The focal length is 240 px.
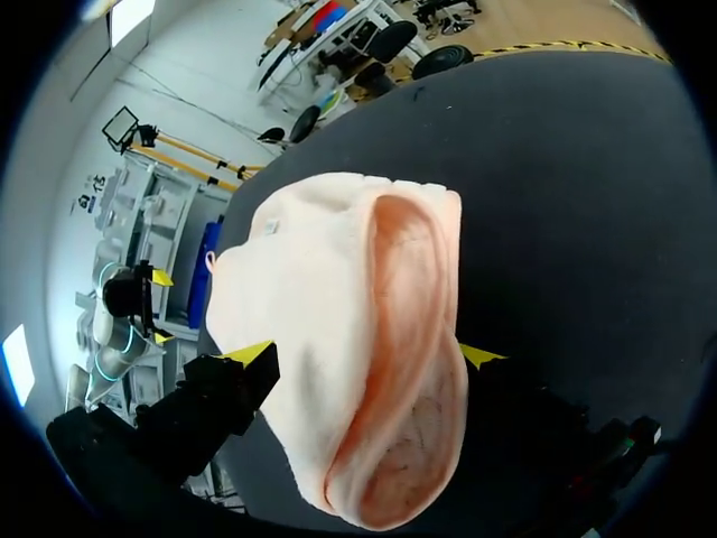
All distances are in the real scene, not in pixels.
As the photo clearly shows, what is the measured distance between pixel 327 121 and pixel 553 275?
203.2 centimetres

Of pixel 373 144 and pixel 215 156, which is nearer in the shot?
pixel 373 144

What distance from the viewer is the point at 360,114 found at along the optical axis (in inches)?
8.76

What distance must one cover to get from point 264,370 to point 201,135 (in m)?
2.494

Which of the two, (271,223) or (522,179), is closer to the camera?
(522,179)

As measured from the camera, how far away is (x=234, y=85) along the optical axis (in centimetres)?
166.1

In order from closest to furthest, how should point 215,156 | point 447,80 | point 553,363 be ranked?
point 553,363 → point 447,80 → point 215,156

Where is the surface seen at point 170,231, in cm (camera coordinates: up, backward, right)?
(29.5, -147.0, -161.9)

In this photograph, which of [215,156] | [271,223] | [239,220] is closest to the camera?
[271,223]

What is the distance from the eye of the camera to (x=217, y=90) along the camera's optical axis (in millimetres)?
1557

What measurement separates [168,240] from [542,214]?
2.213 metres

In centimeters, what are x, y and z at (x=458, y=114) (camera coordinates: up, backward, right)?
(10.7, -13.2, 6.7)

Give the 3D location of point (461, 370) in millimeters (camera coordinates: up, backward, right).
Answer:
(-38, -76, 36)

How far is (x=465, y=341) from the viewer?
0.103 m

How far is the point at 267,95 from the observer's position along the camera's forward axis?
1.644m

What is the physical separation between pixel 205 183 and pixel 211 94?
3.433ft

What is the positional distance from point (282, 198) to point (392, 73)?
2.032 m

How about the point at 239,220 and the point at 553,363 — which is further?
the point at 239,220

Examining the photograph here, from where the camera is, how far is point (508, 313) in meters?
0.091

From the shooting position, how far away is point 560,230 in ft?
0.259

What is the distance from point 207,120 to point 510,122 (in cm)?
257.4

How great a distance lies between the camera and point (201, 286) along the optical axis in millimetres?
1523

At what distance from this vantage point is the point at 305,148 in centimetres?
30.6
